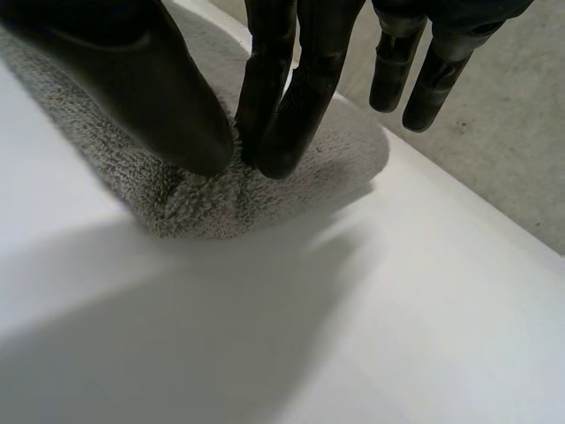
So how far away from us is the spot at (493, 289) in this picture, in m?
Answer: About 0.365 m from the camera.
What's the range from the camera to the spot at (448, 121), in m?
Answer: 0.584 m or so.
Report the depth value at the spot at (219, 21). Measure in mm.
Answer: The depth is 704 mm.
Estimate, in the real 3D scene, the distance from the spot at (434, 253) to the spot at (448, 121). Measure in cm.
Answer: Best guess: 31.9 cm.
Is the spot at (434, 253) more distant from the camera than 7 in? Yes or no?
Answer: yes
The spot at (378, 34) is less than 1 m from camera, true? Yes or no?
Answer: yes
